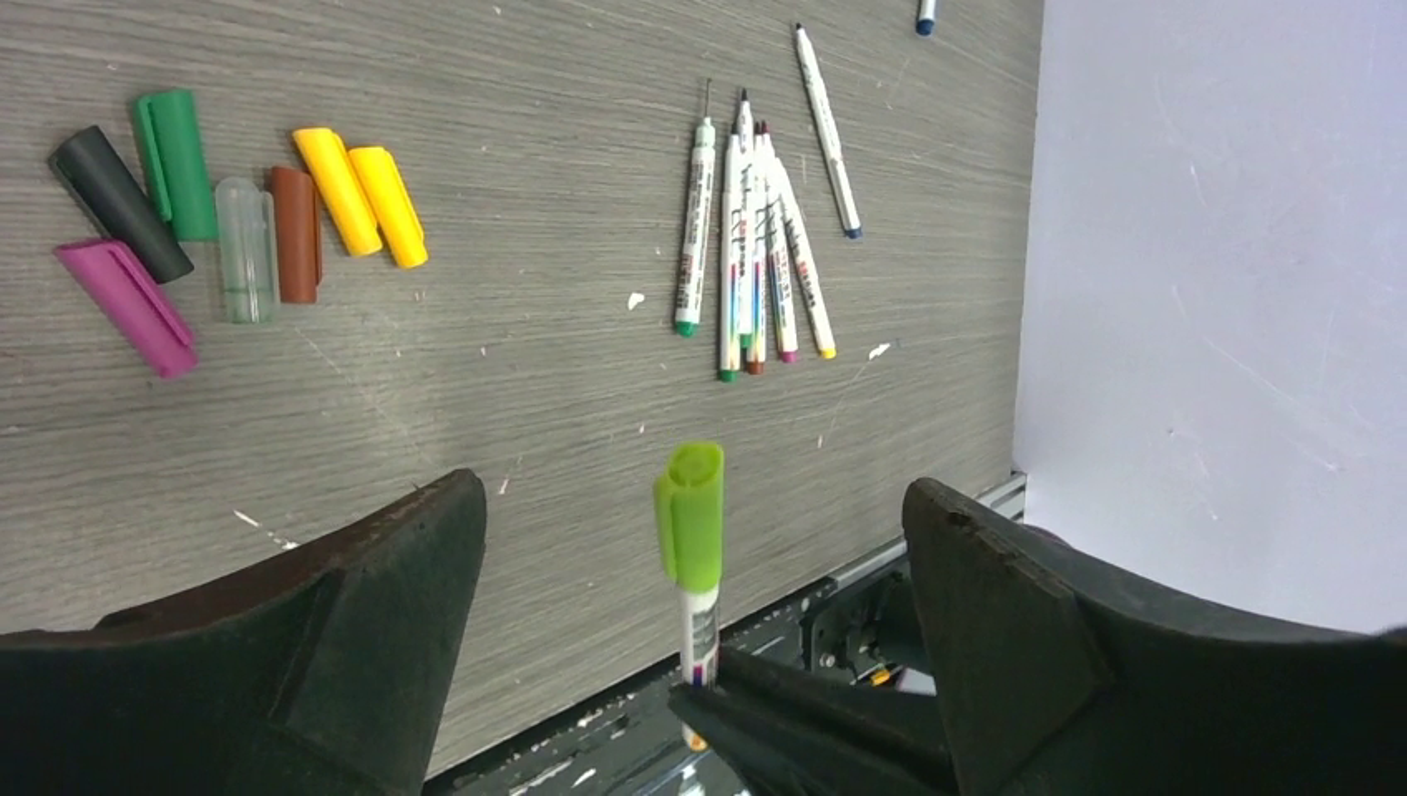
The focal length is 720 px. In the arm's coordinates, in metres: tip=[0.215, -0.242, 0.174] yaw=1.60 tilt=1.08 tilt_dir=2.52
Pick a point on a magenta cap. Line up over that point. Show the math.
Magenta cap: at (100, 261)
Where the gripper would land: (691, 488)
Error right in the image ≈ -0.072 m
Error up in the image ≈ 0.052 m
Image right, in the arm's axes = (cos(yaw), sin(yaw)) = (cos(1.60), sin(1.60)) = (-0.029, 1.000)
Image up, in the arm's axes = (-sin(yaw), cos(yaw)) = (-1.000, -0.029)
Move = error right * image right + error up * image up = -0.072 * (-0.029, 1.000) + 0.052 * (-1.000, -0.029) = (-0.050, -0.074) m
New position = tip + move = (0.215, -0.242) + (-0.050, -0.074) = (0.165, -0.316) m
Length of the move = sqrt((-0.050)^2 + (-0.074)^2) = 0.089 m
Lined up before the move (within 0.02 m)? 0.089 >= 0.02, so no
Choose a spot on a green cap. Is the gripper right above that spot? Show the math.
Green cap: at (691, 481)
Where the gripper would land: (691, 488)
Error right in the image ≈ -0.004 m
Error up in the image ≈ 0.003 m
Image right, in the arm's axes = (cos(yaw), sin(yaw)) = (cos(1.60), sin(1.60)) = (-0.029, 1.000)
Image up, in the arm's axes = (-sin(yaw), cos(yaw)) = (-1.000, -0.029)
Move = error right * image right + error up * image up = -0.004 * (-0.029, 1.000) + 0.003 * (-1.000, -0.029) = (-0.003, -0.004) m
New position = tip + move = (0.215, -0.242) + (-0.003, -0.004) = (0.212, -0.246) m
Length of the move = sqrt((-0.003)^2 + (-0.004)^2) = 0.005 m
Lined up (within 0.02 m)? 0.005 < 0.02, so yes
